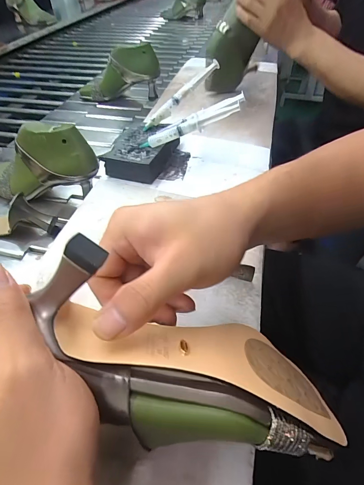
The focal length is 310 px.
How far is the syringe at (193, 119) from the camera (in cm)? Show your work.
Edges: (140, 147), (244, 99)
Physical size ≈ 16.5 cm
Apparent size = √((244 - 140)² + (147 - 99)²) = 115 px
Distance from the camera = focal length × physical size / apparent size = 310 × 16.5 / 115 = 44.5 cm
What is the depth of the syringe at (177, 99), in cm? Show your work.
Edges: (144, 129), (218, 63)
Physical size ≈ 16.2 cm
Apparent size = √((218 - 144)² + (129 - 63)²) = 99 px
Distance from the camera = focal length × physical size / apparent size = 310 × 16.2 / 99 = 50.7 cm
